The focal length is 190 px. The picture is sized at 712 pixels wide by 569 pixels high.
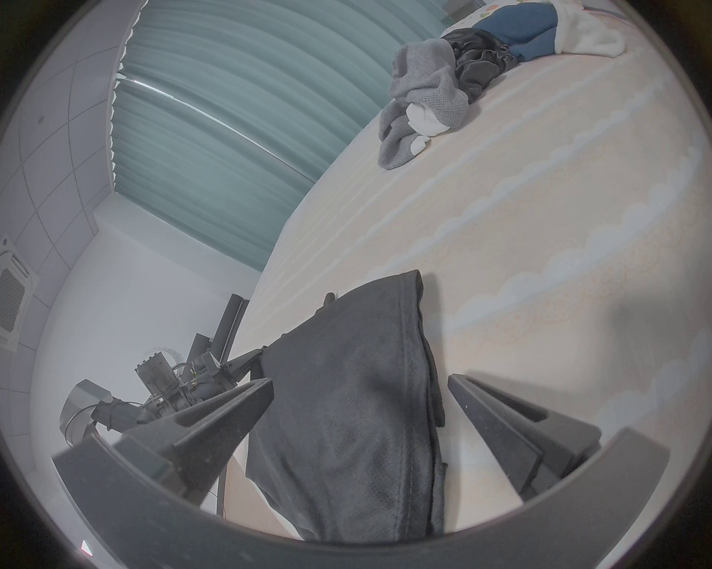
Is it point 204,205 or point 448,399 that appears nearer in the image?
point 448,399

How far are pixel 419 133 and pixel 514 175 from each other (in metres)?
0.212

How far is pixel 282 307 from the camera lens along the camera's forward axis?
42.0 cm

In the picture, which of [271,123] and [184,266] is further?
[184,266]

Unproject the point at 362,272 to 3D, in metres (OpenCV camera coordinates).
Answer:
(0.007, -0.014, 0.216)

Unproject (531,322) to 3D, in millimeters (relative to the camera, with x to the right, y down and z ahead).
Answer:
(87, 19, 74)

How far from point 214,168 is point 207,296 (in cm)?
163.4

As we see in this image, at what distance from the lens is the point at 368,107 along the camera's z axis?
1013 millimetres

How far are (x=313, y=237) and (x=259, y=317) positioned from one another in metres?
0.329

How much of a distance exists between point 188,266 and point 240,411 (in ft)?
8.910

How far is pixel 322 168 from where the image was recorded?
140.0cm

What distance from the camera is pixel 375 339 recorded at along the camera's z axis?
129 mm

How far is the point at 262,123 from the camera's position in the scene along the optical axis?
1.079m

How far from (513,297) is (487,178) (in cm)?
10.6

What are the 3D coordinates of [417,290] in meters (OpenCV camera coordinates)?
(0.042, 0.004, 0.130)

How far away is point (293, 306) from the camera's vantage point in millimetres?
354

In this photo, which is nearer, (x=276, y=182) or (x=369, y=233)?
(x=369, y=233)

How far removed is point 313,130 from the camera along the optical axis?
114.9 cm

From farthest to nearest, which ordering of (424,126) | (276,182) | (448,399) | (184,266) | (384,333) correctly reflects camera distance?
(184,266)
(276,182)
(424,126)
(384,333)
(448,399)

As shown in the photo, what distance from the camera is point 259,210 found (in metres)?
1.739

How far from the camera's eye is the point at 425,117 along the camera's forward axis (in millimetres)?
215

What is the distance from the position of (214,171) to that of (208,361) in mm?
1933

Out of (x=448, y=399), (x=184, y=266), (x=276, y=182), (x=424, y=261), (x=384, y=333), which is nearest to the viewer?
(x=448, y=399)
